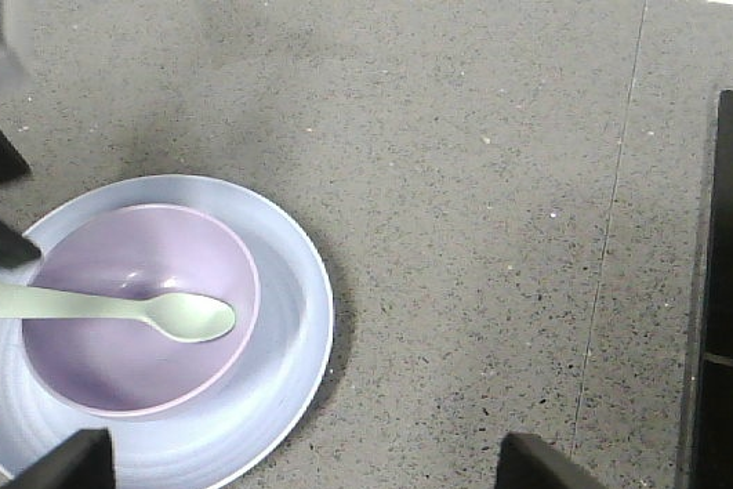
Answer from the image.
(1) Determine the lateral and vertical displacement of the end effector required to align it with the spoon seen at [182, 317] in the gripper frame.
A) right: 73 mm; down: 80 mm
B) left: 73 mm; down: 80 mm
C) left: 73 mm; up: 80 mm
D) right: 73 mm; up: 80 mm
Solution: B) left: 73 mm; down: 80 mm
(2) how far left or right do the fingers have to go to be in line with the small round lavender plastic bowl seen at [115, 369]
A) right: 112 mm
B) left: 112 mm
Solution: B) left: 112 mm
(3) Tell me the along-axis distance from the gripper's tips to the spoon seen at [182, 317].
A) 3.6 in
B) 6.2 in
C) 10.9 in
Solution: C) 10.9 in
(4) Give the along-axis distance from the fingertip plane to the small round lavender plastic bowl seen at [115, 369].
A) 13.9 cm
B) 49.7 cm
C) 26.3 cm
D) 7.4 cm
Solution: C) 26.3 cm
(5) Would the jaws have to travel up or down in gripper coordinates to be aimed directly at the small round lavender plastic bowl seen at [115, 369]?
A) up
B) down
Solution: B) down
